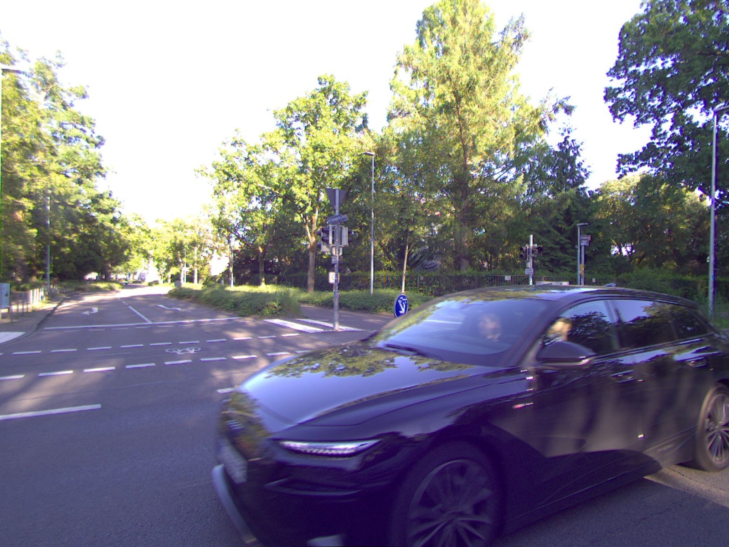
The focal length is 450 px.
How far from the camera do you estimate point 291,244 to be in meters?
49.8

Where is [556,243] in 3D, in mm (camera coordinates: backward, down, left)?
(-28532, -1820, -12035)

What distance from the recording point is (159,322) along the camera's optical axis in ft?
50.3

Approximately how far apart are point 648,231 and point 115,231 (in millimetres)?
73079

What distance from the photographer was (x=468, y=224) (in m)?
26.7

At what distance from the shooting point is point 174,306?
22416 mm

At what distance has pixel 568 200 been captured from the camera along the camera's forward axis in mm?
28758

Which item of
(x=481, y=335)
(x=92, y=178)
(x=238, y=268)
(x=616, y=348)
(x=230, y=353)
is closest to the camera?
(x=616, y=348)

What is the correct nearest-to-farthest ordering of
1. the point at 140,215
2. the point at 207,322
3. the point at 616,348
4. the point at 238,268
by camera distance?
the point at 616,348
the point at 207,322
the point at 238,268
the point at 140,215

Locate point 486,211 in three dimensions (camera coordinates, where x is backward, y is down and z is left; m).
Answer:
(-28.52, -3.75, -7.66)

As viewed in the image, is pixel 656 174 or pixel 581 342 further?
pixel 656 174

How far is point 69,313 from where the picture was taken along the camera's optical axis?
18332mm

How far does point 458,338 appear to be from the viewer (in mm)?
3658

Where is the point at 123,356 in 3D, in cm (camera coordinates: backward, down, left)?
(-898, 162, 491)

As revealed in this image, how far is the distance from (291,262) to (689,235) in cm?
4325

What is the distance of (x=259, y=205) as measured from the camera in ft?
144

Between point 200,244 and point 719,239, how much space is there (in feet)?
204

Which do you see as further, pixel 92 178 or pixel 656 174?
pixel 92 178

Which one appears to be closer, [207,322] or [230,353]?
[230,353]

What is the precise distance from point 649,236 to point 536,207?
921 inches

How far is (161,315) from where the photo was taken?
17726 mm

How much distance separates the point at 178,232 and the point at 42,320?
52377 mm

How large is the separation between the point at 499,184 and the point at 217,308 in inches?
654
